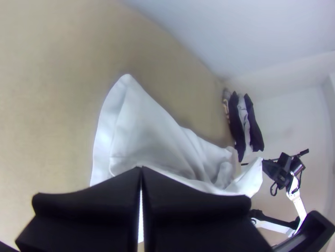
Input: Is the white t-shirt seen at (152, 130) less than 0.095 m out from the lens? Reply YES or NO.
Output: NO
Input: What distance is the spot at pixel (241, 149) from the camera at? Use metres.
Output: about 0.737 m
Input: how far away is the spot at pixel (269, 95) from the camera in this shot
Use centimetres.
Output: about 159.0 cm
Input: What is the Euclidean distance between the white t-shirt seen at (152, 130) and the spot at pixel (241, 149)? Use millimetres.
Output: about 654 mm
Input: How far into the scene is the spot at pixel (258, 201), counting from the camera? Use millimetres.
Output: about 1297 mm
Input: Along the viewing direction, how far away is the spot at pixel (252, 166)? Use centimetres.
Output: about 39.6 cm
